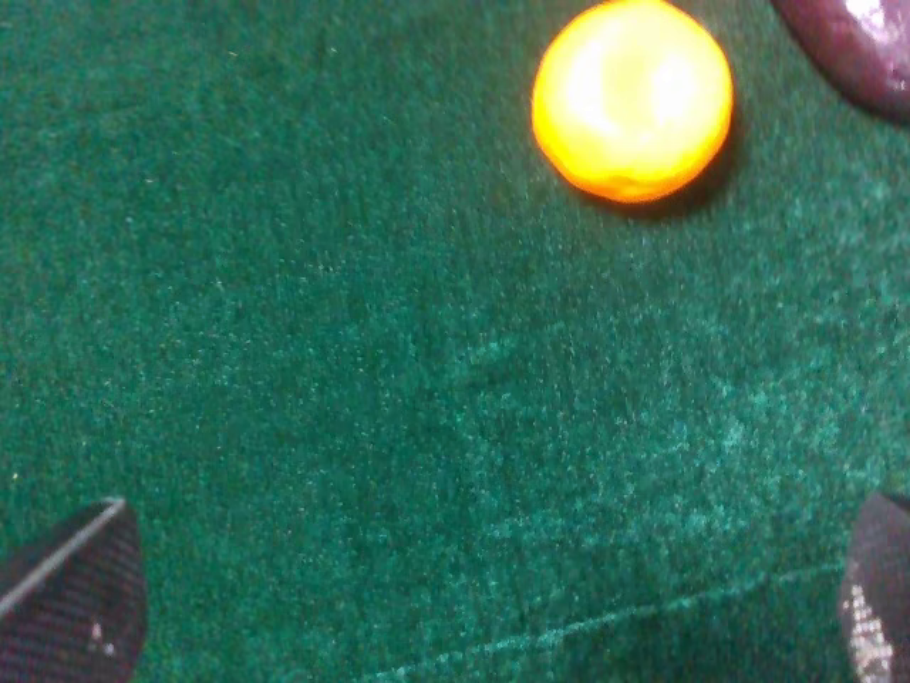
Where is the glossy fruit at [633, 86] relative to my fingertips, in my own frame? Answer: 6.0 cm right / 3.9 cm up / 22.6 cm forward.
